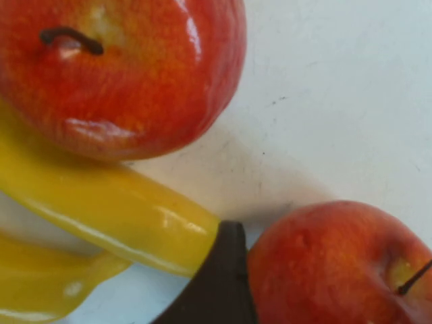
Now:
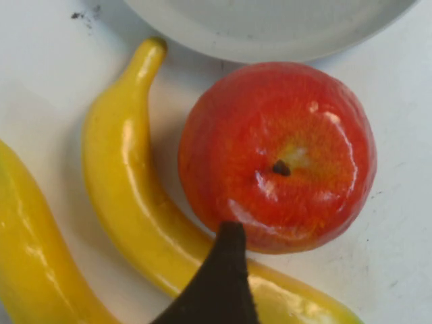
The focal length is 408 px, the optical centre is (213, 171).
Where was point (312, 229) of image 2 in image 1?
[127, 130]
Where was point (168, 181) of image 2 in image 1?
hidden
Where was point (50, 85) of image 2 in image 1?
out of view
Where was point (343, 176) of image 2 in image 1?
[169, 62]
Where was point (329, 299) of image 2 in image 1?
[198, 216]
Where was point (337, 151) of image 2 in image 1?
[159, 23]
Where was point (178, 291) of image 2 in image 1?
[12, 193]
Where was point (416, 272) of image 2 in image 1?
[316, 194]
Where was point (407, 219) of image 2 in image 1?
[313, 132]
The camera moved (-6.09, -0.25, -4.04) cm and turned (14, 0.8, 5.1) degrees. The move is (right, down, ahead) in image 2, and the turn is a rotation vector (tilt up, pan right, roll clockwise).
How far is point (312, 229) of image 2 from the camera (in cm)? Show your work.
Same point in image 1: (127, 130)
Lens distortion: small
With the camera's turn undone = (127, 130) rotated by (-14, -0.8, -5.1) degrees = (121, 238)
Parallax in x = 121 - 312 = -191 px
Pixels from centre = 121 - 213 = -92 px
Depth = (focal length · move right - pixels from centre · move ahead) / parallax = (408 · (-6.09) - (-92) · (-4.04)) / (-191) = (-2484.72 - 371.68) / (-191) = -2856.4 / (-191) = 15.0 cm
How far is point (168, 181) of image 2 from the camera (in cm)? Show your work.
Same point in image 1: hidden, so can't triangulate
Estimated depth ≈ 22.0 cm
